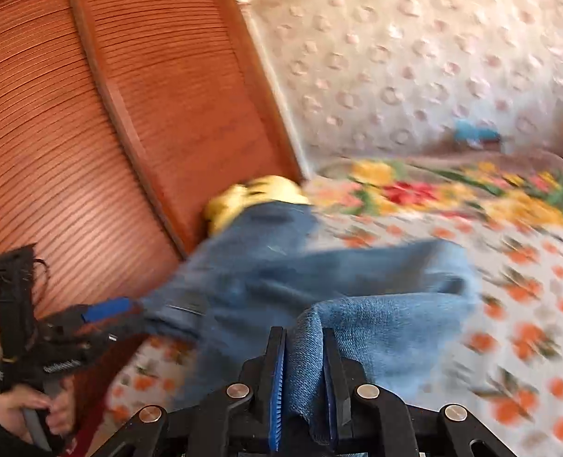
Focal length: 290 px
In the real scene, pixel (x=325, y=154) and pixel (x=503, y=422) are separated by two hundred twenty-one centimetres, point to point.
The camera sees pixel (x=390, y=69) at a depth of one hundred sixty centimetres.
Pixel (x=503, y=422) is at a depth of fourteen centimetres.
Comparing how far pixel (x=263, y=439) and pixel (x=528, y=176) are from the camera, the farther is pixel (x=528, y=176).
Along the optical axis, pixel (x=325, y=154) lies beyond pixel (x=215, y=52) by one hundred twenty-four centimetres.
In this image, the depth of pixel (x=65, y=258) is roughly fifty-eight centimetres.
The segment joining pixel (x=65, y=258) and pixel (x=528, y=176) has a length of one hundred fifty-six centimetres.
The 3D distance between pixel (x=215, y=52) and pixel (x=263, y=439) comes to one hundred twenty-two centimetres.
